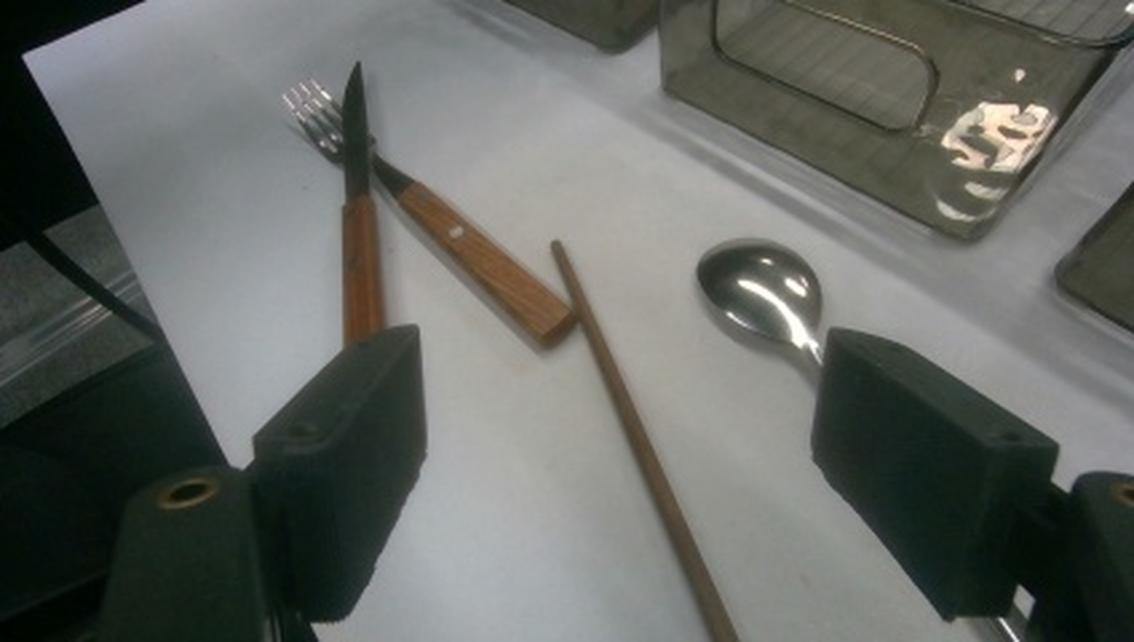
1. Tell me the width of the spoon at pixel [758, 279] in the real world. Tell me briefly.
Around 4.5cm across.
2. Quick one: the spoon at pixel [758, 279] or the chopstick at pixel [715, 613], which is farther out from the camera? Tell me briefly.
The spoon, I'd say.
